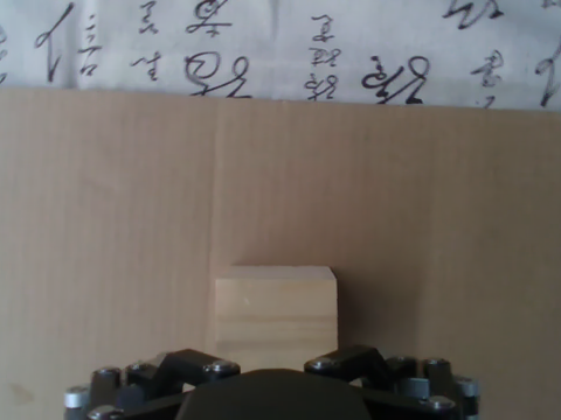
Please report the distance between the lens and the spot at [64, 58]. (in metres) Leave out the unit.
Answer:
0.328
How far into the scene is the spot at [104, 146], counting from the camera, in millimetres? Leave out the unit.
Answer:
322
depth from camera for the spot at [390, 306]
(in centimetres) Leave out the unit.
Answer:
31.6
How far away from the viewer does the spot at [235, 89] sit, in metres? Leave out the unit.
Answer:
0.325
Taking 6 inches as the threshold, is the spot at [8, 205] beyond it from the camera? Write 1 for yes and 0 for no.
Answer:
1
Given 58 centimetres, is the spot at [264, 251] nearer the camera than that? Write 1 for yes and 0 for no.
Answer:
1
